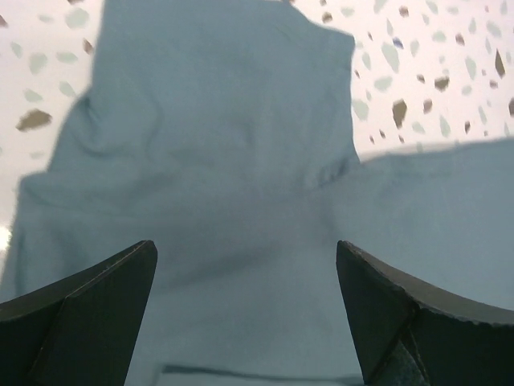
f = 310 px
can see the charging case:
Nope.
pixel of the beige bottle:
Beige bottle not visible.
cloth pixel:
(224, 161)
